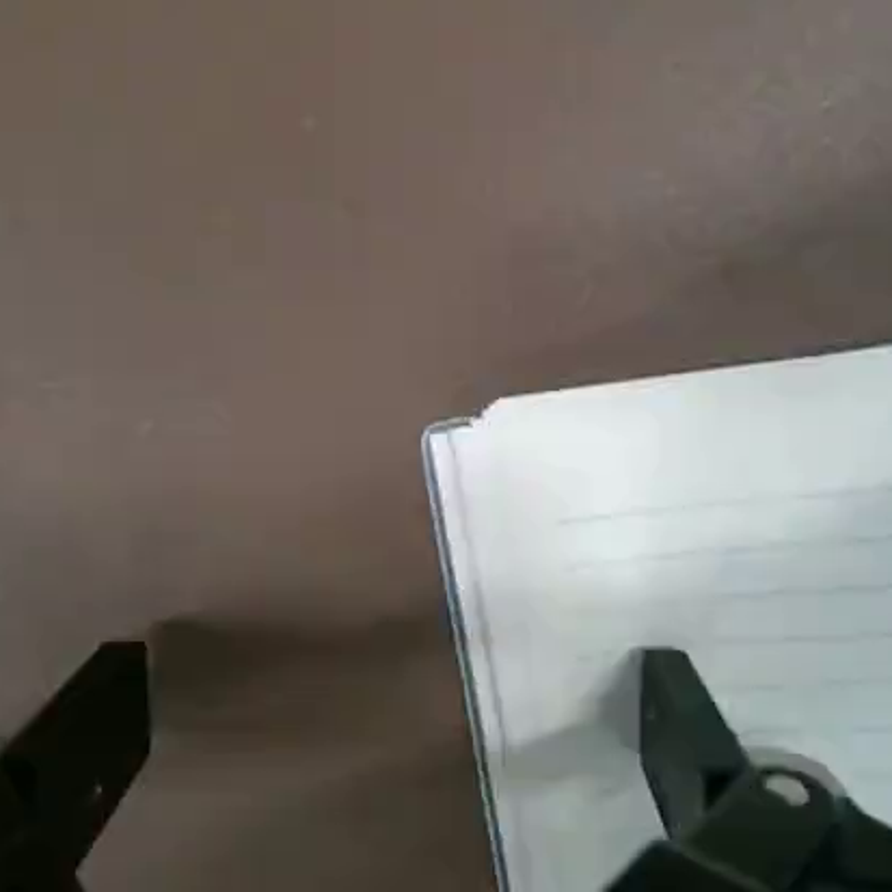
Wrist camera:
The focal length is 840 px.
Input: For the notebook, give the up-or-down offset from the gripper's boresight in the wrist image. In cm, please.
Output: up by 2.7
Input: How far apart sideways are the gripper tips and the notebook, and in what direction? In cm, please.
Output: right by 8.1
